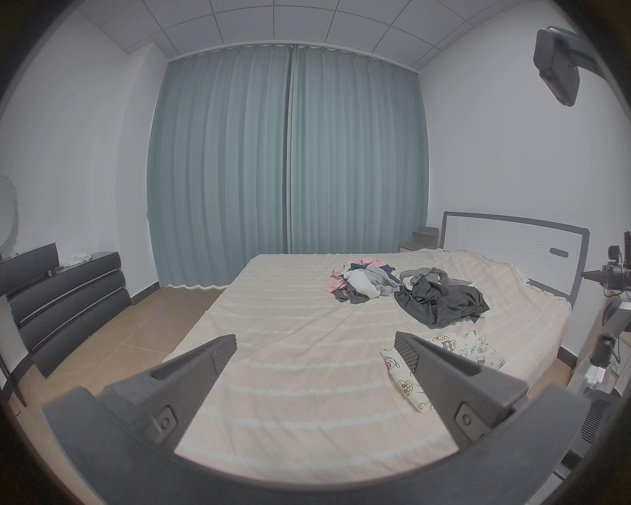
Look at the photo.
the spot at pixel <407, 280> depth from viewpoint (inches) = 31.0
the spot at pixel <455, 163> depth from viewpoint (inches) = 53.8
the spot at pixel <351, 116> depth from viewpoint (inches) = 59.7
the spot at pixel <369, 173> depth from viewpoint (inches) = 66.2
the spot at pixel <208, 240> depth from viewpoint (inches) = 63.6
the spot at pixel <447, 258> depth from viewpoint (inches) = 45.2
